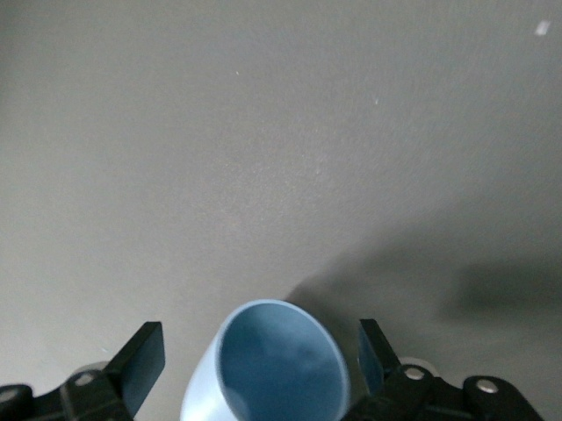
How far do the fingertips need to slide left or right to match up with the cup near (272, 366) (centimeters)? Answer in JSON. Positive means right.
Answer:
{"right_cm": 0.4}
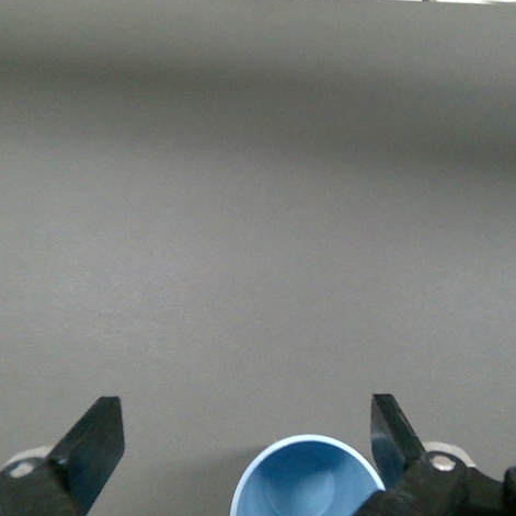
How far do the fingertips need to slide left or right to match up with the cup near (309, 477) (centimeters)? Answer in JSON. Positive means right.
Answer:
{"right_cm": 3.4}
